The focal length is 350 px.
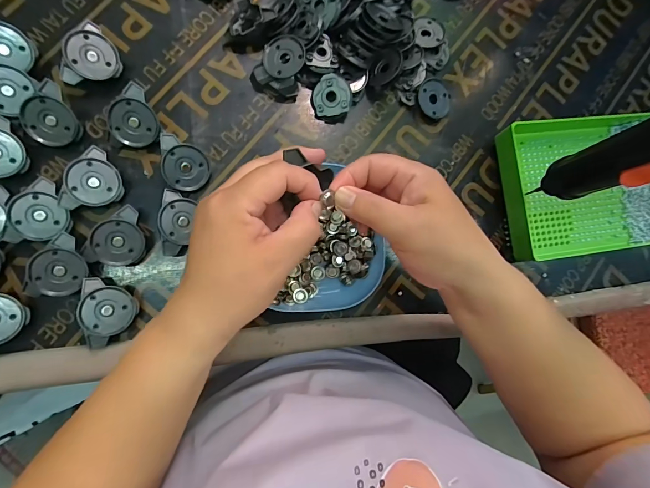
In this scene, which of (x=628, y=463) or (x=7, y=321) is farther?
(x=7, y=321)

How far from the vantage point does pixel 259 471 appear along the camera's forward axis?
21.1cm

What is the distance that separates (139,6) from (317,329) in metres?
0.370

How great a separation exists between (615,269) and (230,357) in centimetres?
44.9

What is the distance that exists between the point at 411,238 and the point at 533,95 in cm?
31.5

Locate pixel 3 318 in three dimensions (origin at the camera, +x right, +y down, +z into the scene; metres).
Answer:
(-0.275, 0.064, 0.296)

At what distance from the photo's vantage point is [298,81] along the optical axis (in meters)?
0.364

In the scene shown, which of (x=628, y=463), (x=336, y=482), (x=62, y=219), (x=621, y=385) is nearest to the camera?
(x=336, y=482)

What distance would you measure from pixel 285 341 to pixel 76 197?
229mm

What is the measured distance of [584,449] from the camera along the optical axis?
10.90 inches

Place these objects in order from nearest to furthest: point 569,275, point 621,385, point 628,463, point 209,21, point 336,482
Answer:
point 336,482 < point 628,463 < point 621,385 < point 209,21 < point 569,275

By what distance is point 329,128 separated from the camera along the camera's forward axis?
372 millimetres

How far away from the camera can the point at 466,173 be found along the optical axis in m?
0.392

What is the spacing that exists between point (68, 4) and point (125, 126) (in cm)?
14.0

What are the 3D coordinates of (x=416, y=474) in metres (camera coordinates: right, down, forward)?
(0.055, 0.138, 0.207)

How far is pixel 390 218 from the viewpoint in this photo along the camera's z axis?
23.2 cm

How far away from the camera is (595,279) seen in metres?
0.405

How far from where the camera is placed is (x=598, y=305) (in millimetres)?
391

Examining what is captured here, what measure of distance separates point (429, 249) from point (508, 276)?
69 mm

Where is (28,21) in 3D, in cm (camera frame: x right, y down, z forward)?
(-28.4, -21.3, 33.1)

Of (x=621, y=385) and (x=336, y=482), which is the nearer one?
(x=336, y=482)

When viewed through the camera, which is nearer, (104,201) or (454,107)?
(104,201)

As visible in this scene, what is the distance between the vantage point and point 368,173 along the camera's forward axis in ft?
0.840
